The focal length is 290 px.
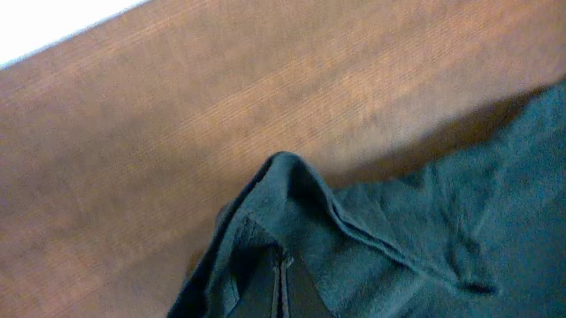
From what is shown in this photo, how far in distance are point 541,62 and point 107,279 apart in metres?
0.346

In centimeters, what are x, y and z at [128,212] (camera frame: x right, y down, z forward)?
(-9.6, 3.3, 17.5)

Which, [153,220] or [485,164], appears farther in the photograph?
[485,164]

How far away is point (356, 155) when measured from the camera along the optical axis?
197 millimetres

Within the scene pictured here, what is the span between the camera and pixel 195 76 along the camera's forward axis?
0.623 ft

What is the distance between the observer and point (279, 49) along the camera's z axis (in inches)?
7.84

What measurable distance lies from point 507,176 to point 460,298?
9.3 cm

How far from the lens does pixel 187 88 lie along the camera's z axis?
0.188 meters

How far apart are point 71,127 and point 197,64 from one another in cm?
8.8

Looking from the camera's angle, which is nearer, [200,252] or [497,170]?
[200,252]

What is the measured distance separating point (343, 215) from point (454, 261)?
87 millimetres

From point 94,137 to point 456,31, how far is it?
268 mm

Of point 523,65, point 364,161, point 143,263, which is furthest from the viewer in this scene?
point 523,65

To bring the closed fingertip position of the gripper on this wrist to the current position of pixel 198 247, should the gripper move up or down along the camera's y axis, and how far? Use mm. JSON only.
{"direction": "down", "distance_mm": 21}

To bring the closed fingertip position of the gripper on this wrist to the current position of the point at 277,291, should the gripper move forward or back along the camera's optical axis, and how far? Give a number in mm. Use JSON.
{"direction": "back", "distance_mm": 26}

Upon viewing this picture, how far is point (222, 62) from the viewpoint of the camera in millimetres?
193

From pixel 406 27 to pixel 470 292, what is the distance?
0.195 m

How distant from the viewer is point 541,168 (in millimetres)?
211

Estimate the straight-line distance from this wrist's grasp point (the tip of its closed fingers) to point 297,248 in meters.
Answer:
0.093

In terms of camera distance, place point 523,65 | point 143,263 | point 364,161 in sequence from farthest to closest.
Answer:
1. point 523,65
2. point 364,161
3. point 143,263

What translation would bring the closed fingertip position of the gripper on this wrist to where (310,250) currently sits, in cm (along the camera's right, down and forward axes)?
(1.8, 2.5, 9.1)

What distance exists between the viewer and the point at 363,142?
0.199 metres

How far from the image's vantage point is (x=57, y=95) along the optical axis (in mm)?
178

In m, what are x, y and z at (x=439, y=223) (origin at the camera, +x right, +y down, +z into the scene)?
(0.108, 0.044, 0.199)

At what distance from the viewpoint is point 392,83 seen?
20.7cm

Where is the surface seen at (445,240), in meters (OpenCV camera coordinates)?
(0.111, 0.056, 0.198)
